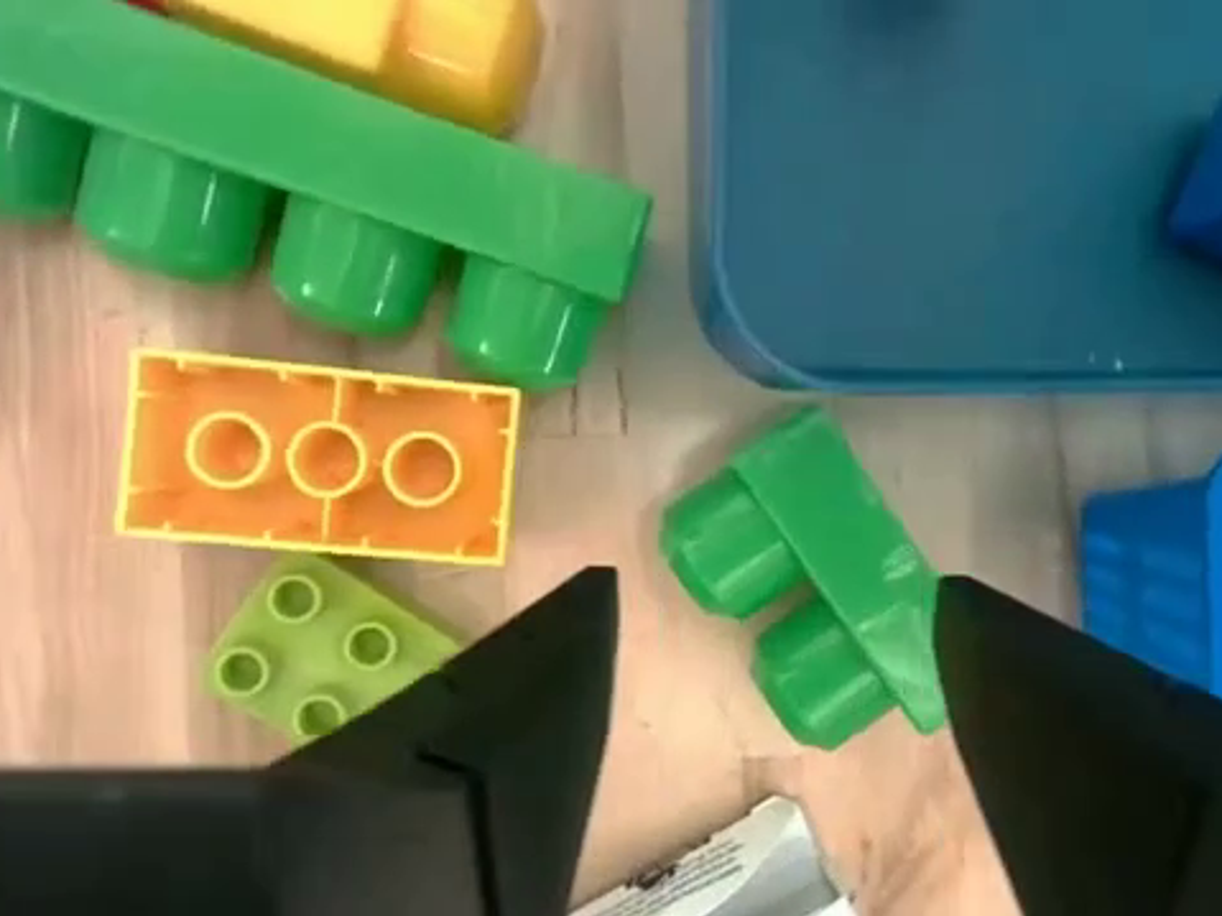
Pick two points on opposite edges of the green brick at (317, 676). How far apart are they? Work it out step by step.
Real size ≈ 3.1 cm
Opposite edges: (282, 731), (374, 589)
Apparent size = √((374 − 282)² + (731 − 589)²) = 169 px
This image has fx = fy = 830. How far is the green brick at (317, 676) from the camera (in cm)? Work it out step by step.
Distance = focal length × real size ÷ apparent size = 830 × 3.1 ÷ 169 = 15.2 cm
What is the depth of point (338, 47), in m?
0.134
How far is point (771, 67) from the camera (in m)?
0.176
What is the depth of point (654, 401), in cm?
17.4
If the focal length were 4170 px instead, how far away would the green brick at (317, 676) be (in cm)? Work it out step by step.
Distance = focal length × real size ÷ apparent size = 4170 × 3.1 ÷ 169 = 76.5 cm
